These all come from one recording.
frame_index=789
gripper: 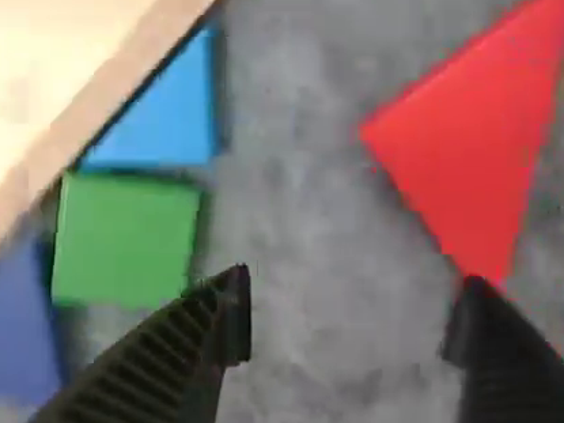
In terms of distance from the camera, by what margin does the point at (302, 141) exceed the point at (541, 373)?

~0.070 metres

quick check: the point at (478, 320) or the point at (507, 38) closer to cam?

the point at (478, 320)

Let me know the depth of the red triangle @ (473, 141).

~0.165 metres

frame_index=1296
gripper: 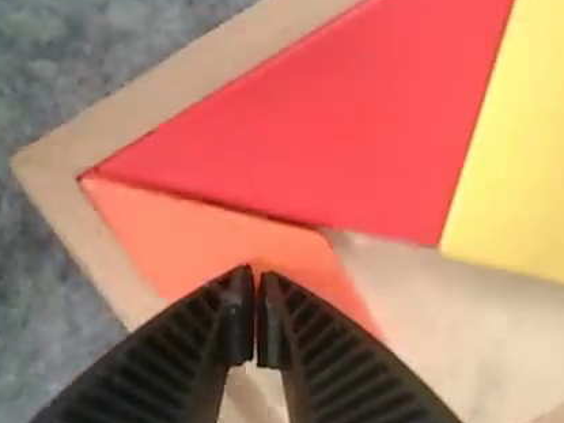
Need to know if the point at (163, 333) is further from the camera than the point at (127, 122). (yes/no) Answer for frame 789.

no

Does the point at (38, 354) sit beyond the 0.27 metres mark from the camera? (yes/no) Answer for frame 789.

no

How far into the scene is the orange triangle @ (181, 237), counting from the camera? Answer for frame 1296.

~0.121 metres

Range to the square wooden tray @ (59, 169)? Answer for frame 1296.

~0.116 metres

